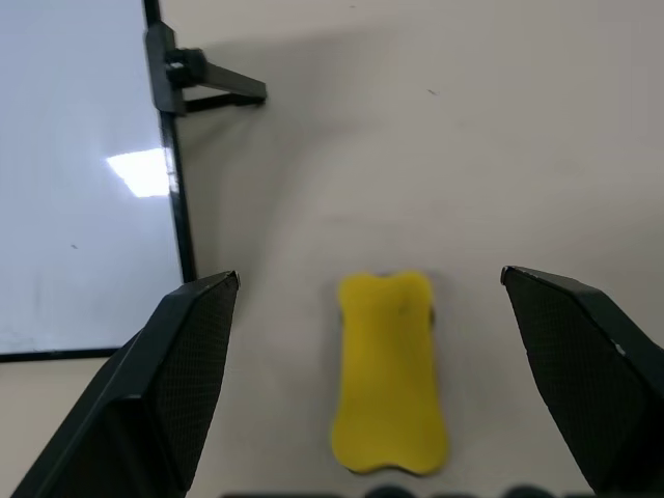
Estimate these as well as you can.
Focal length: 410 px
Can you estimate how long the yellow eraser located at column 389, row 370 is? Answer: 0.072 metres.
what is distance of the yellow eraser located at column 389, row 370 to the camera Answer: 0.155 metres.
I'd like to know the width of the yellow eraser located at column 389, row 370. Answer: 0.036 metres.
